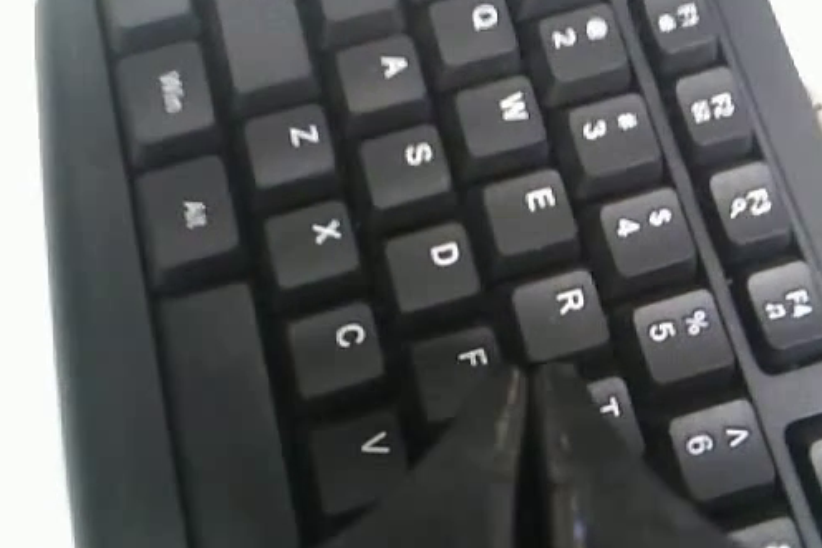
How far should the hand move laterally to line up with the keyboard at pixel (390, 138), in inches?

left by 1.0 in

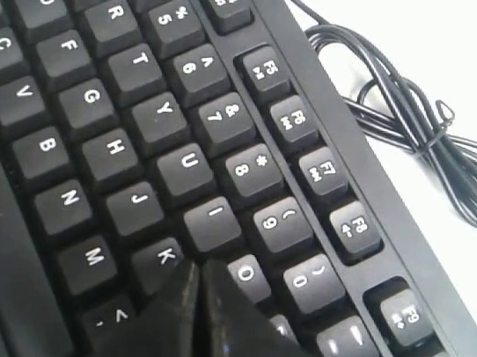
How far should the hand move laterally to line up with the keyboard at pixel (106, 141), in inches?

left by 1.1 in

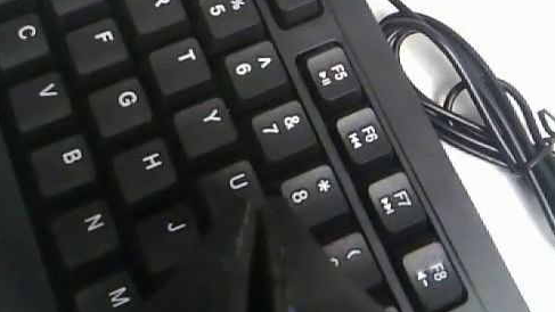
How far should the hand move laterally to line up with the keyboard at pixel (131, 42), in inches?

left by 1.4 in

